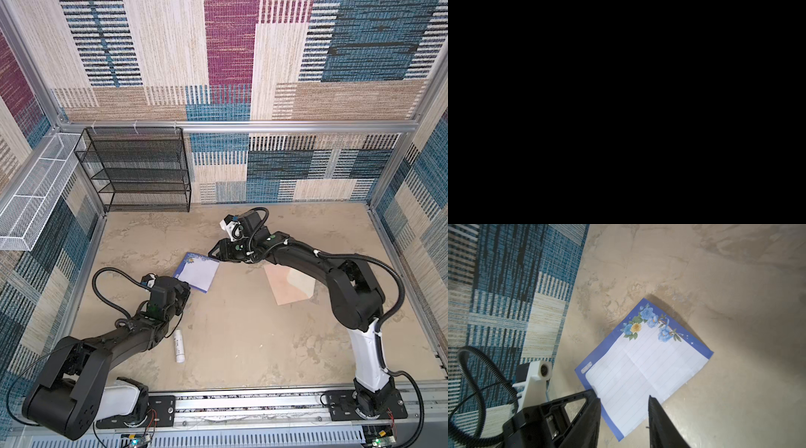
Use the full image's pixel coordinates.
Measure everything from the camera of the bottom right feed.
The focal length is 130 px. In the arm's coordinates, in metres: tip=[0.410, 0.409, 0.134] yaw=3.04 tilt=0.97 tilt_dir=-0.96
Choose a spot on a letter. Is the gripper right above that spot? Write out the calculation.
Letter: at (641, 369)
Going straight down, the gripper lands at: (679, 386)
Offset right in the image ≈ -0.052 m
Offset up in the image ≈ 0.021 m
Image right, in the arm's axes = (cos(yaw), sin(yaw)) = (cos(3.04), sin(3.04)) = (-0.995, 0.101)
Image up, in the arm's axes = (-sin(yaw), cos(yaw)) = (-0.101, -0.995)
Move = offset right · image right + offset up · image up = -0.052 · (-0.995, 0.101) + 0.021 · (-0.101, -0.995) = (0.050, -0.026) m
Goal = tip + move = (0.410, 0.409) + (0.050, -0.026) = (0.460, 0.383) m
Length of the move = √(0.050² + (-0.026)²) = 0.056 m
Lined up (within 0.02 m)? 0.056 ≥ 0.02, so no
